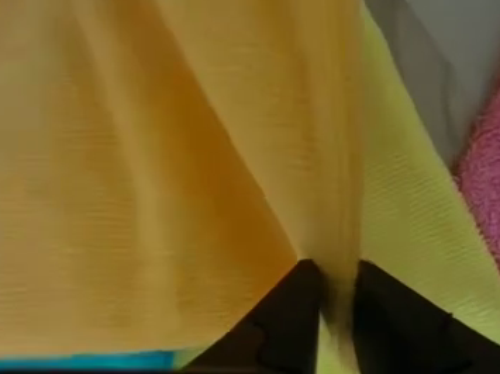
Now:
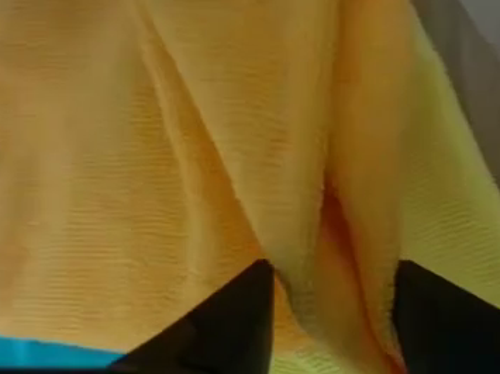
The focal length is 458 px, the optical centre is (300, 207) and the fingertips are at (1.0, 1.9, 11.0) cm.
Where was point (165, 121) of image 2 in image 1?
[107, 93]
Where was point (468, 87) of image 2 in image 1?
[404, 63]
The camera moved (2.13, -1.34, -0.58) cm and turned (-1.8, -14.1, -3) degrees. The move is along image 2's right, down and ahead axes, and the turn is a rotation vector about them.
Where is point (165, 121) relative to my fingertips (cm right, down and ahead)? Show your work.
Same point in image 1: (107, 93)
Lens distortion: small
Without the rotation = (107, 93) rotated by (1.8, 14.1, 3) degrees = (235, 79)
Disparity in x = 235 - 165 = 70 px
Pixels from centre = 235 - 300 = -65 px
Depth = (focal length × move right - pixels from centre × move ahead) / disparity = (458 × 2.13 - (-65) × (-0.58)) / 70 = (975.54 - 37.7) / 70 = 937.84 / 70 = 13.4 cm
Right of the camera = (x - centre x) × depth / focal length = (165 - 300) × 13.4 / 458 = -3.9 cm
Down from the camera = (y - centre y) × depth / focal length = (121 - 207) × 13.4 / 458 = -2.5 cm
Offset = (right, down, depth) - fingertips = (-3.9, -2.5, 13.4) - (1.0, 1.9, 11.0) = (-4.9, -4.4, 2.4) cm
If I closed now, would that point be between the fingertips? no
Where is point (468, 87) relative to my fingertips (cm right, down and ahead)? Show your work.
Same point in image 1: (404, 63)
Lens distortion: small
Without the rotation = (404, 63) rotated by (1.8, 14.1, 3) degrees = (543, 42)
Disparity in x = 543 - 468 = 75 px
Pixels from centre = 543 - 300 = 243 px
Depth = (focal length × move right - pixels from centre × move ahead) / disparity = (458 × 2.13 - 243 × (-0.58)) / 75 = (975.54 - (-140.94)) / 75 = 1116.48 / 75 = 14.9 cm
Right of the camera = (x - centre x) × depth / focal length = (468 - 300) × 14.9 / 458 = 5.5 cm
Down from the camera = (y - centre y) × depth / focal length = (87 - 207) × 14.9 / 458 = -3.9 cm
Offset = (right, down, depth) - fingertips = (5.5, -3.9, 14.9) - (1.0, 1.9, 11.0) = (4.5, -5.8, 3.9) cm
If I closed now, would that point be between the fingertips? no
